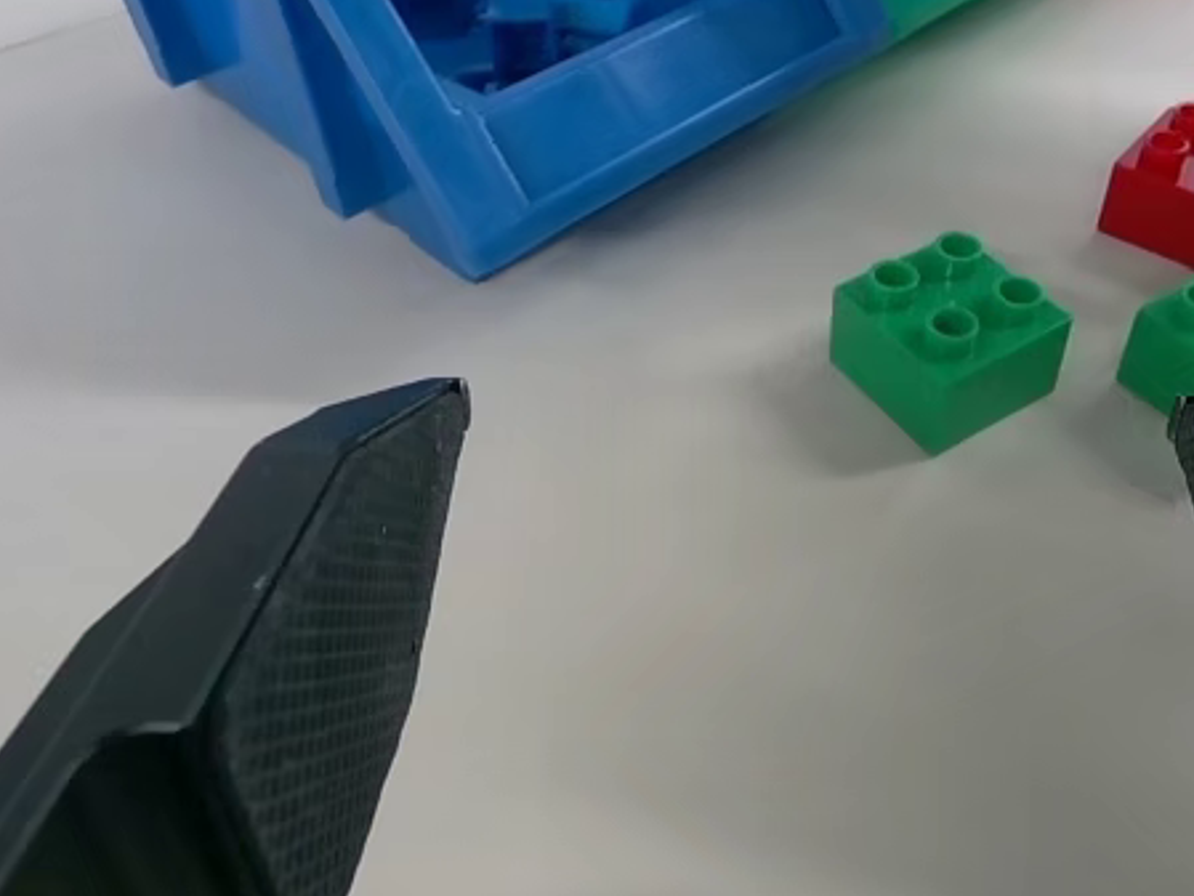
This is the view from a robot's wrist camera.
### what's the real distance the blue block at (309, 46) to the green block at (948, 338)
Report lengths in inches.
approximately 5.5 inches

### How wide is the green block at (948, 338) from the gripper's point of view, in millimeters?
approximately 39 millimeters

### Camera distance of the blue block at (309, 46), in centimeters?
approximately 21.2 centimeters

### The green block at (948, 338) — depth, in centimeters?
approximately 18.8 centimeters

